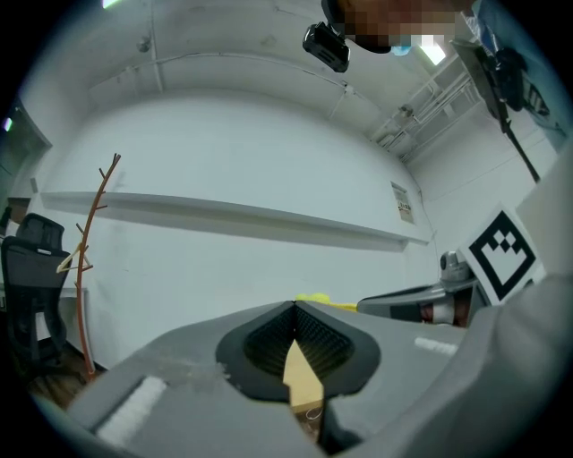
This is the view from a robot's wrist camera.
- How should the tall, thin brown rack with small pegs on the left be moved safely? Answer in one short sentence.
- Hold it firmly by its upright pole and keep it vertical so that it doesn't tip over.
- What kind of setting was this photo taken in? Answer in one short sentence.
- It was taken indoors, in a room with plain white walls.
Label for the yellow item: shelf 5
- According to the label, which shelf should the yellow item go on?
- Shelf 5
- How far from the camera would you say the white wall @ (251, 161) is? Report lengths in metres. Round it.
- About 0.89m
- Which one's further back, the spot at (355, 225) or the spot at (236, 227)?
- The spot at (355, 225)
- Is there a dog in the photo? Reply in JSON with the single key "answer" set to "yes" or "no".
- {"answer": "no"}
